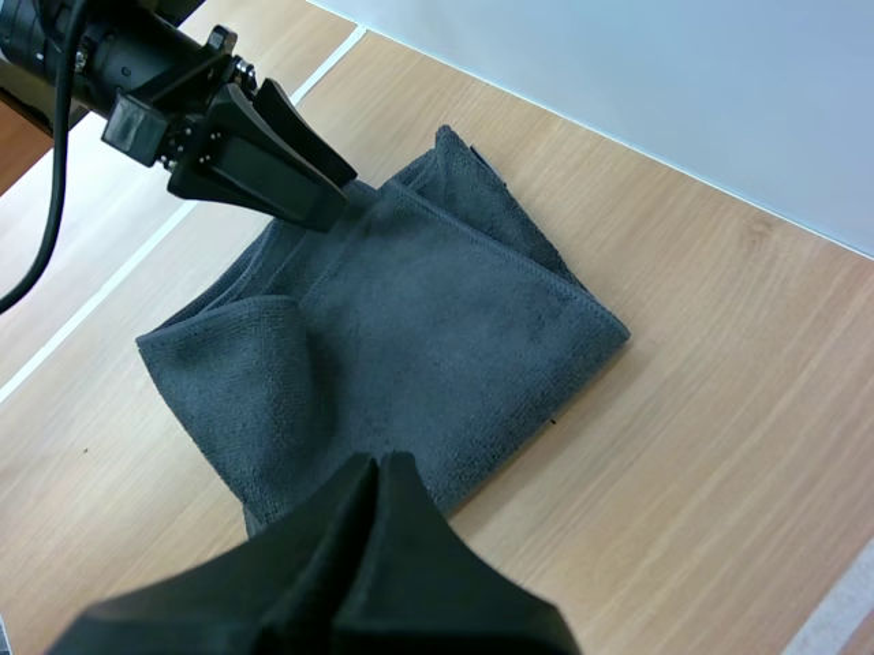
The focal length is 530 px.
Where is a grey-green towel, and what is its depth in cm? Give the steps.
Location: (426, 328)
Edge pixels: (226, 480), (532, 223)
Size in the image = sqrt((532 - 226)**2 + (480 - 223)**2) = 400 px
Real size ~ 19.8 cm
Depth = focal length * real size / size in the image = 530 * 19.8 / 400 = 26.2 cm
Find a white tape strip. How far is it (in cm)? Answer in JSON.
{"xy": [77, 319], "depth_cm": 39.9}
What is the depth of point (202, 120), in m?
0.225
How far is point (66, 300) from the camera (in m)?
0.410
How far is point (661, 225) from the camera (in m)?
0.274
